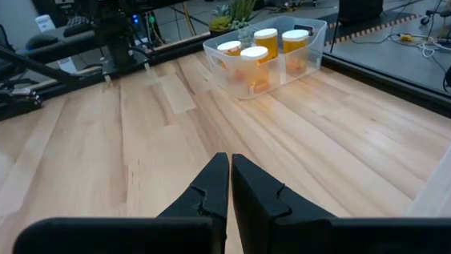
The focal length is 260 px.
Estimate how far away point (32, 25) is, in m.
4.629
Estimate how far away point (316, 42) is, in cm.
44.8
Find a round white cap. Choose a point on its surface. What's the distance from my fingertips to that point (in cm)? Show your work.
Where the fingertips would meet: at (232, 163), depth: about 10.9 cm
Round white cap: at (295, 35), depth: about 45.8 cm
Forward = object depth - fingertip depth = 45.8 - 10.9 = 34.9 cm
Right of the fingertips: about 14.6 cm
Down from the fingertips: about -16.5 cm
Distance = sqrt(forward^2 + right^2 + down^2) = sqrt(34.9^2 + 14.6^2 + (-16.5)^2) = 41.3 cm
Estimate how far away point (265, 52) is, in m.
0.418
